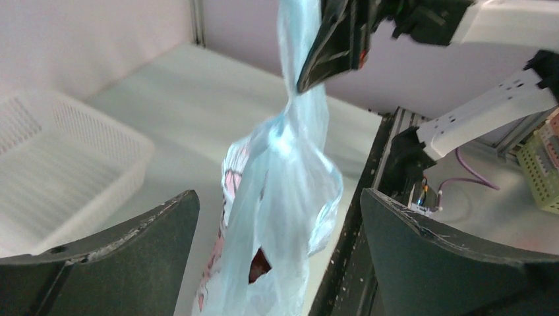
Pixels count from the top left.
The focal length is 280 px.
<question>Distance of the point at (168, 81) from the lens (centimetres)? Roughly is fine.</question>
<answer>~81 centimeters</answer>
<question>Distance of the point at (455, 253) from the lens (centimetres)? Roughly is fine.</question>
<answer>~7 centimeters</answer>
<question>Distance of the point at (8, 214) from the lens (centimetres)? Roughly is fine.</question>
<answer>~50 centimeters</answer>
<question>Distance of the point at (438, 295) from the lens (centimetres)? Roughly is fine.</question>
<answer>~7 centimeters</answer>
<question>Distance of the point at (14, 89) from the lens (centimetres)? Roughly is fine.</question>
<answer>~58 centimeters</answer>
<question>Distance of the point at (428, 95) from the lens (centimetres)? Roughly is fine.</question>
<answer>~81 centimeters</answer>
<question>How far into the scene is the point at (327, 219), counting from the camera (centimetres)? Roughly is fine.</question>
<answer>~27 centimeters</answer>
